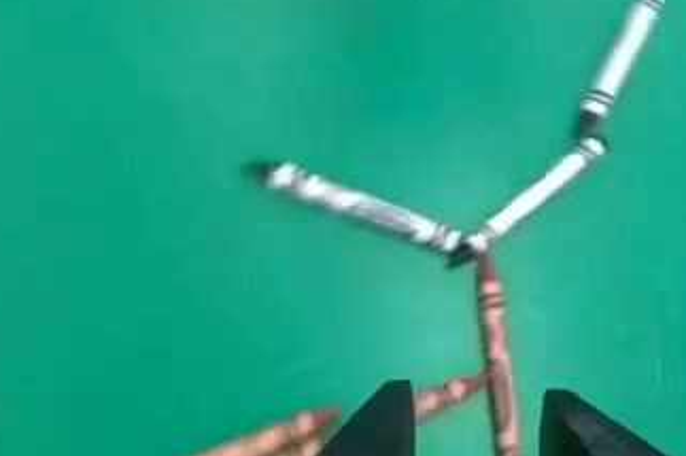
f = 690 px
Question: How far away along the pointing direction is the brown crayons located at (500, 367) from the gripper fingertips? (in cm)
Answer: 15.8

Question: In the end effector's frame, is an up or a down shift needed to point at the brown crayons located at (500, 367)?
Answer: down

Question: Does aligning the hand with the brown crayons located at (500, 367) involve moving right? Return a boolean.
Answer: true

